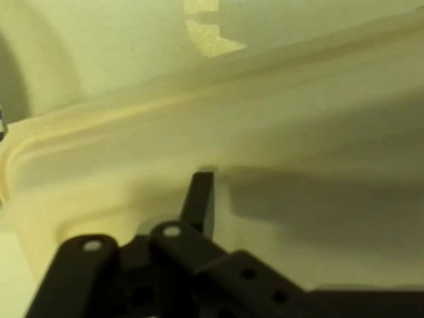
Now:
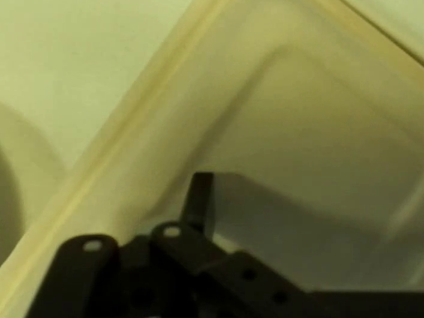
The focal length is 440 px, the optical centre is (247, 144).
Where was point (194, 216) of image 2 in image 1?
on the gripper
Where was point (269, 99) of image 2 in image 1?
out of view
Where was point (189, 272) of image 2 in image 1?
on the gripper
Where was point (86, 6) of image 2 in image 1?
out of view
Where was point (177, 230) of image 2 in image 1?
on the gripper
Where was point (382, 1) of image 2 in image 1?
out of view
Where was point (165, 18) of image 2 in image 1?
out of view
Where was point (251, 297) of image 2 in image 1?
on the gripper
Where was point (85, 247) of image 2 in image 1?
on the gripper
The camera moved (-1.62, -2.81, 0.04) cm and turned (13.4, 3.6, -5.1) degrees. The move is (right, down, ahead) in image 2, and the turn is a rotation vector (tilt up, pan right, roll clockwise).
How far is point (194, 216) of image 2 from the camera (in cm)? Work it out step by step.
Same point in image 1: it moves with the camera, so can't triangulate
Estimated depth: about 12.7 cm
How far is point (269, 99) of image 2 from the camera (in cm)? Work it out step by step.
Same point in image 1: out of view, so can't triangulate
Estimated depth: about 16.8 cm
